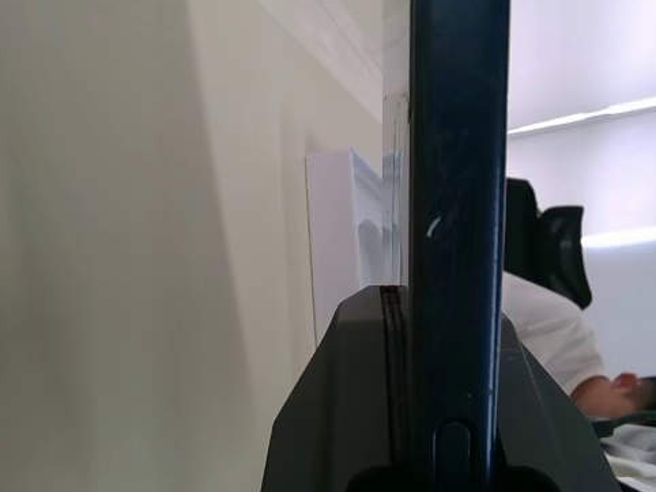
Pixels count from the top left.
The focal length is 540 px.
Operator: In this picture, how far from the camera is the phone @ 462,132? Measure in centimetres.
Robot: Approximately 5.7 centimetres.
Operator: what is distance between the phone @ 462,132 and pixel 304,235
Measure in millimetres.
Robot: Close to 180 millimetres.
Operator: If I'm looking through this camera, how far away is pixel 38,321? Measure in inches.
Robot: Approximately 4.2 inches.
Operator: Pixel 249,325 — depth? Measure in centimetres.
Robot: 18.0 centimetres from the camera.
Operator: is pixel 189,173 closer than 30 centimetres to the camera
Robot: Yes
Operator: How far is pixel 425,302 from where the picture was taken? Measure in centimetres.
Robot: The camera is 5.8 centimetres from pixel 425,302.
